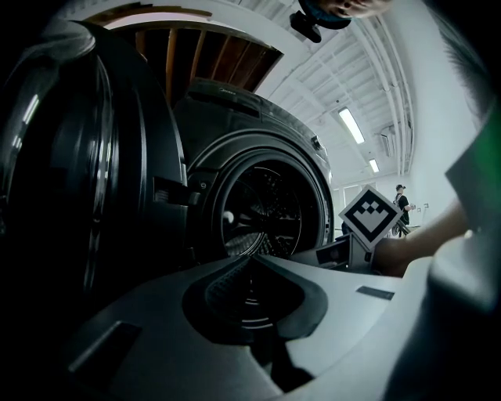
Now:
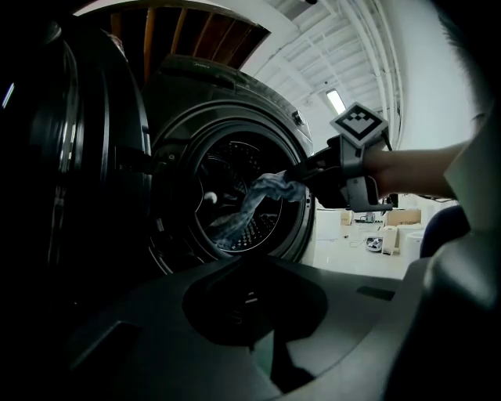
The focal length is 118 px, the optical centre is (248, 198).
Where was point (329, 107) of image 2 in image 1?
[341, 125]
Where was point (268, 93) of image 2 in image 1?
[290, 120]
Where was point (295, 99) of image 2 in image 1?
[308, 119]
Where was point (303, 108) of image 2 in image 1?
[316, 127]
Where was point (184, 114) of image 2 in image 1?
[215, 143]
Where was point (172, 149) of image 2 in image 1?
[204, 178]
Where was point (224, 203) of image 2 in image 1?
[240, 223]
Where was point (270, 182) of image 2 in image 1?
moved
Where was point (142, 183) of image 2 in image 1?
[180, 215]
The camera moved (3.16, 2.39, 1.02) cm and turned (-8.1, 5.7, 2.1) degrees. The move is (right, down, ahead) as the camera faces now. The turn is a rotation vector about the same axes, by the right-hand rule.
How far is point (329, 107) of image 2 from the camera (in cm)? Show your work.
In image 1: (341, 125)
Lens distortion: too large to triangulate
Depth by eye ~ 176.8 cm
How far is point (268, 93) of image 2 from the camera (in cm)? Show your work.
In image 1: (290, 120)
Lens distortion: too large to triangulate
Depth by eye ~ 30.1 cm
